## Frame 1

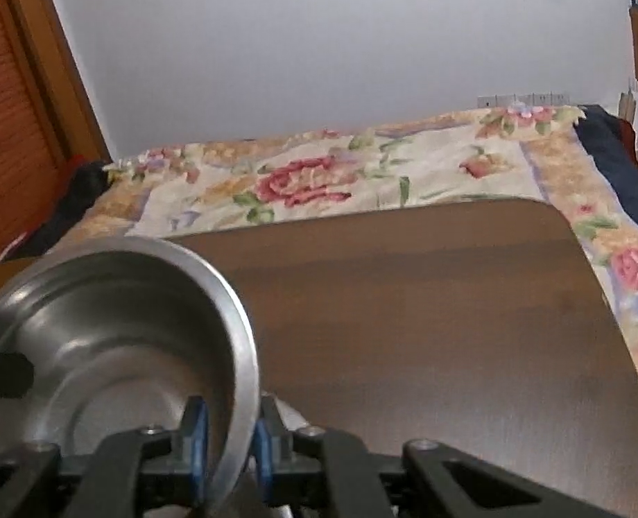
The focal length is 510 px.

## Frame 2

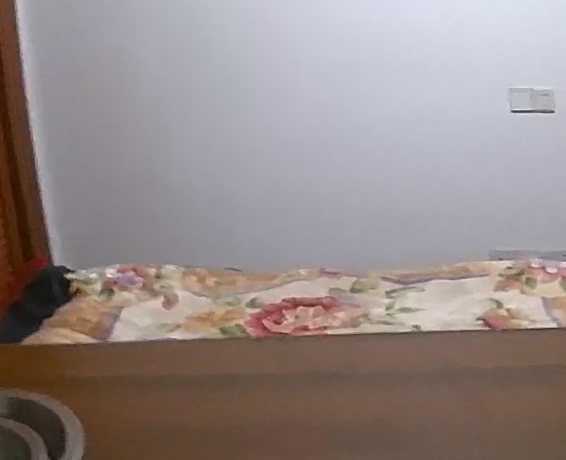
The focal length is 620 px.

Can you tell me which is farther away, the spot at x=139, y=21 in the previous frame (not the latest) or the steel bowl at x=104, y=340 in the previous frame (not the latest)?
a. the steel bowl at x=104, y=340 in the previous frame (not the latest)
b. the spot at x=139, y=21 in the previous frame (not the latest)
b
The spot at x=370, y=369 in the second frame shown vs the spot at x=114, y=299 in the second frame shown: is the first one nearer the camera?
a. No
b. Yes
b
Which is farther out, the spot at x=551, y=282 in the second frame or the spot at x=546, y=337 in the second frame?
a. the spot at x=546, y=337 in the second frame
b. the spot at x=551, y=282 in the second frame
b
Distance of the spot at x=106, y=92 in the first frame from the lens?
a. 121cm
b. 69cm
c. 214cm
c
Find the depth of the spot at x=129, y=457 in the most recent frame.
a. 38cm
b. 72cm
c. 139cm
a
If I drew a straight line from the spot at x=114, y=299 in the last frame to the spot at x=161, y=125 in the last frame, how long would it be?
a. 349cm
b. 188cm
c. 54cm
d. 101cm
d
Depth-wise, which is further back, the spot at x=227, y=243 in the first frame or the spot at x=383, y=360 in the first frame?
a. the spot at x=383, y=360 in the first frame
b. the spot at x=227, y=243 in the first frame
b
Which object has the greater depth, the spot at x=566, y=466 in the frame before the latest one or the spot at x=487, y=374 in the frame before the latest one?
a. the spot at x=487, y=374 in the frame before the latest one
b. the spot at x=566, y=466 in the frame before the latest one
a
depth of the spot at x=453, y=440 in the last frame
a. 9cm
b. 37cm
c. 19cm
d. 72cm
b
